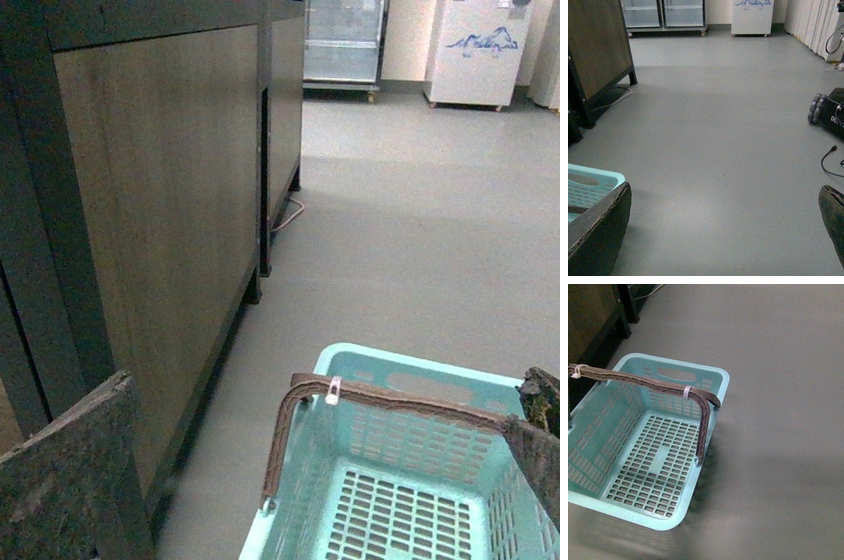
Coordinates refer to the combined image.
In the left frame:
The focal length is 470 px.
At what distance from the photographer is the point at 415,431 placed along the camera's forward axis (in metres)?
0.610

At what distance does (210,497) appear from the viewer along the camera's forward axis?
630 mm

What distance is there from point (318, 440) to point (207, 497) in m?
0.195

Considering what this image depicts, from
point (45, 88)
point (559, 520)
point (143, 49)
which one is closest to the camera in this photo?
point (559, 520)

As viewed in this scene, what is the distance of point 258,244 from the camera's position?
1.045 metres

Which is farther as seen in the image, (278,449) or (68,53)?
(278,449)

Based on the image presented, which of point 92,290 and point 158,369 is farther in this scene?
point 158,369

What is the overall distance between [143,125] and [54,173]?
16.3cm

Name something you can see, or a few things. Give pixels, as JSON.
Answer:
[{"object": "glass-door fridge", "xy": [342, 40]}, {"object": "white chest", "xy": [480, 53]}]

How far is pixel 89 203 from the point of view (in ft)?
1.108

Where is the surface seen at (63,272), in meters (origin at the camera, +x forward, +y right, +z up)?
(0.294, -0.137, 0.005)

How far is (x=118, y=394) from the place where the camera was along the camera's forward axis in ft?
0.294

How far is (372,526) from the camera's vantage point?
0.600m

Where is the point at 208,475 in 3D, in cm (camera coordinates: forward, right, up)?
(65.9, -10.3, -27.9)

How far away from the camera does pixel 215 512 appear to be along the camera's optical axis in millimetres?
612

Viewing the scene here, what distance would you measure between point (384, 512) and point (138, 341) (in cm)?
40.9

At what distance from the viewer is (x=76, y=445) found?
0.075m
